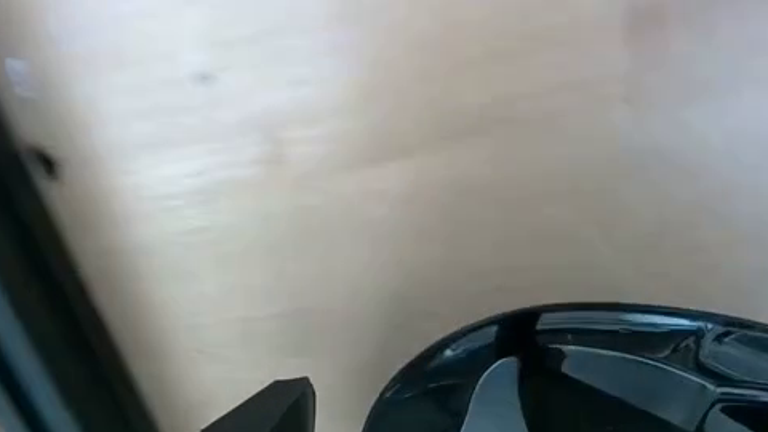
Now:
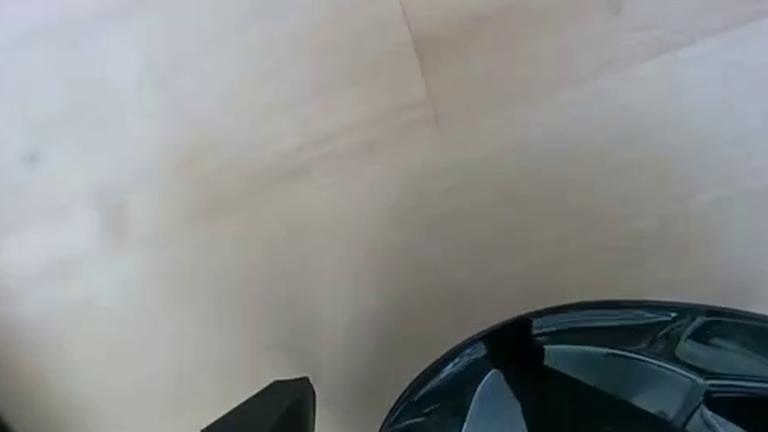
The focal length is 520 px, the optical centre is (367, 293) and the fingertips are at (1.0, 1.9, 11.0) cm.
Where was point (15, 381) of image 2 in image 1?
[135, 302]
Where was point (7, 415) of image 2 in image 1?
[119, 333]
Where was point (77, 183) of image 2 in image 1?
[246, 110]
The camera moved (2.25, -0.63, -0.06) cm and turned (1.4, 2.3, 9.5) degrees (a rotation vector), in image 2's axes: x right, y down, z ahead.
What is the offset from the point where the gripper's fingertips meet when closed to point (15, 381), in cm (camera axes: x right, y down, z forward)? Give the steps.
Same point in image 1: (135, 302)
Lens distortion: small
Corrected for the turn = (135, 302) rotated by (-1.4, -2.3, -9.5) degrees = (115, 356)
Parallax in x = 115 − 15 = 100 px
Pixels from centre = 115 − 367 = -252 px
Depth = (focal length × move right − pixels from centre × move ahead) / parallax = (520 × 2.25 − (-252) × (-0.06)) / 100 = (1170 − 15.12) / 100 = 1154.88 / 100 = 11.5 cm
Right of the camera = (x − centre x) × depth / focal length = (15 − 367) × 11.5 / 520 = -7.8 cm
Down from the camera = (y − centre y) × depth / focal length = (381 − 293) × 11.5 / 520 = 1.9 cm
From the fingertips = (right, down, depth) − fingertips = (-7.8, 1.9, 11.5) − (1.0, 1.9, 11.0) = (-8.8, 0.0, 0.5) cm
Between the fingers? no
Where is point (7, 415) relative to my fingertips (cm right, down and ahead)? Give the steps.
Same point in image 1: (119, 333)
Lens distortion: small
Corrected for the turn = (119, 333) rotated by (-1.4, -2.3, -9.5) degrees = (104, 390)
Parallax in x = 104 − 7 = 97 px
Pixels from centre = 104 − 367 = -263 px
Depth = (focal length × move right − pixels from centre × move ahead) / parallax = (520 × 2.25 − (-263) × (-0.06)) / 97 = (1170 − 15.78) / 97 = 1154.22 / 97 = 11.9 cm
Right of the camera ≈ -8.4 cm
Down from the camera ≈ 2.8 cm
From the fingertips = (right, down, depth) − fingertips = (-8.4, 2.8, 11.9) − (1.0, 1.9, 11.0) = (-9.4, 0.9, 0.9) cm
Between the fingers? no
